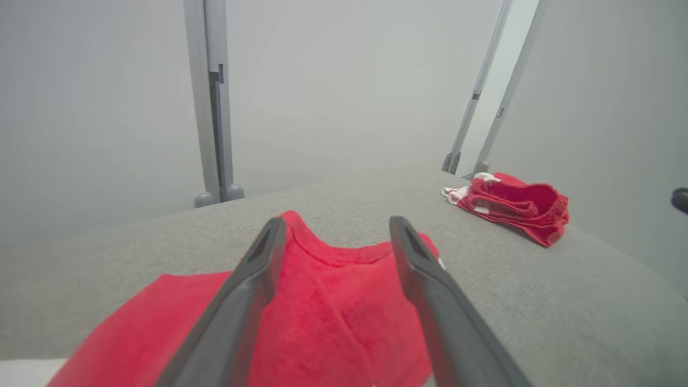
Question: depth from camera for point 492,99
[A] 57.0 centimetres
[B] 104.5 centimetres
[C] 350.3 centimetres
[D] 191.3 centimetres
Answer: [B] 104.5 centimetres

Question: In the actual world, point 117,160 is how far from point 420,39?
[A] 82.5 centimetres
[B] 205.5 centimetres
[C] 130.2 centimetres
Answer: [A] 82.5 centimetres

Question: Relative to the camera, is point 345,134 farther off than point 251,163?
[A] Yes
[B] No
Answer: [A] Yes

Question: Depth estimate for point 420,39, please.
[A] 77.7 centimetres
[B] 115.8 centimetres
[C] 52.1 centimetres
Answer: [A] 77.7 centimetres

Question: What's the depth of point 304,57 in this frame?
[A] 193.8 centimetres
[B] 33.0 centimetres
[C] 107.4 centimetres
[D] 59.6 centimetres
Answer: [D] 59.6 centimetres

